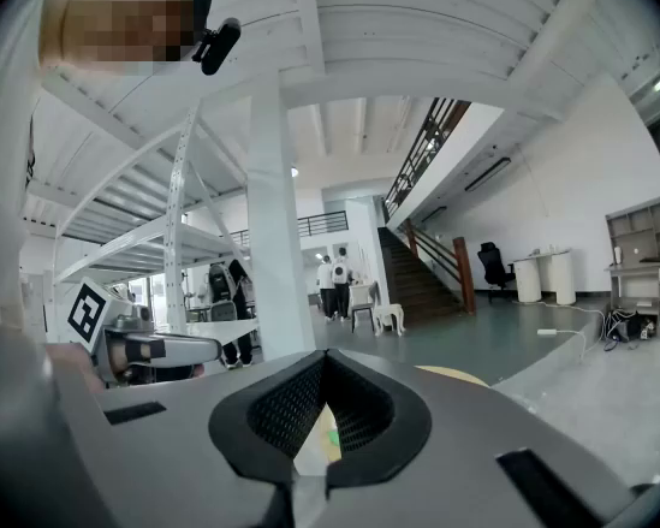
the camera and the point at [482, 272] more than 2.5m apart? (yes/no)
Yes
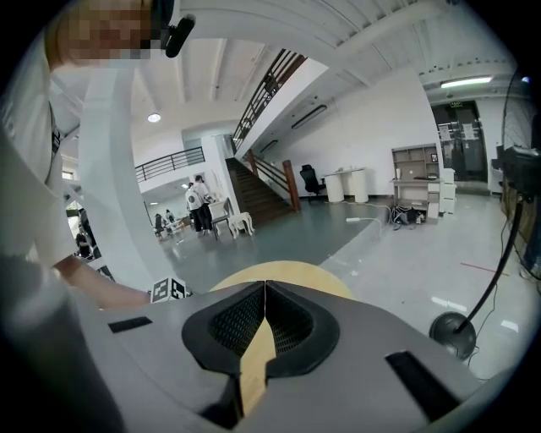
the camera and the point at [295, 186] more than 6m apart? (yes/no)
No
